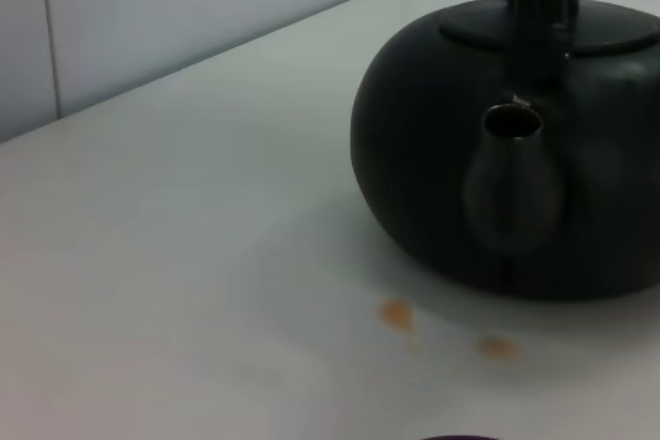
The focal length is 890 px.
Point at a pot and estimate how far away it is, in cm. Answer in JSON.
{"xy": [557, 164], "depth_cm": 27.0}
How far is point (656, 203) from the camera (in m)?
0.276
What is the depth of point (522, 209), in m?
0.249
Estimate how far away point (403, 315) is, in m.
0.305
